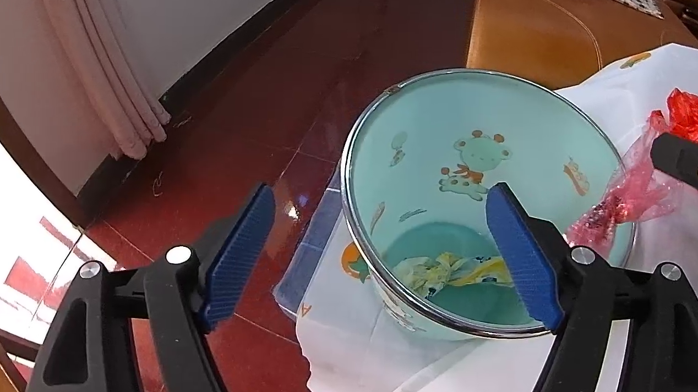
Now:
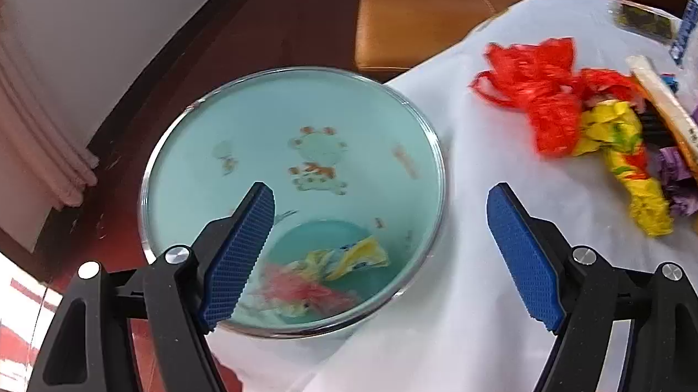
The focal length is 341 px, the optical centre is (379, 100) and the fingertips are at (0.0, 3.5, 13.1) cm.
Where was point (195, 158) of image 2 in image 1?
[378, 144]
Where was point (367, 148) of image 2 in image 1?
[534, 160]
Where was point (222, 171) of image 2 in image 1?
[390, 161]
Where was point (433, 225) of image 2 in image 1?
[626, 247]
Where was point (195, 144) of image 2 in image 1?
[383, 130]
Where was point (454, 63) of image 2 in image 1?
[616, 95]
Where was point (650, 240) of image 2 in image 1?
out of view
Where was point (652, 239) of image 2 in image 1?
out of view
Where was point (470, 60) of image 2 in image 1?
[633, 96]
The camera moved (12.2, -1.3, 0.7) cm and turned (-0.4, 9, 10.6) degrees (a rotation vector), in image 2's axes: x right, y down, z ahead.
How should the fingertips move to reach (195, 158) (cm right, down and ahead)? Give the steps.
In image 1: (378, 144)
Lens distortion: too large to triangulate
Depth ≈ 25.9 cm
Right of the camera ≈ -15.9 cm
Down from the camera ≈ 5.0 cm
From the fingertips = (right, down, depth) - fingertips = (-15.9, 5.0, 25.9) - (0.0, 3.5, 13.1) = (-15.9, 1.5, 12.8) cm
Between the fingers? no
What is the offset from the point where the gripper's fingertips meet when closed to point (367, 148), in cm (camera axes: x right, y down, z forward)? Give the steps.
In image 1: (534, 160)
Lens distortion: too large to triangulate
Depth ≈ 32.5 cm
Right of the camera = (x - centre x) × depth / focal length = (367 - 379) × 32.5 / 341 = -1.1 cm
Down from the camera = (y - centre y) × depth / focal length = (148 - 100) × 32.5 / 341 = 4.6 cm
From the fingertips = (right, down, depth) - fingertips = (-1.1, 4.6, 32.5) - (0.0, 3.5, 13.1) = (-1.1, 1.1, 19.4) cm
Between the fingers? no
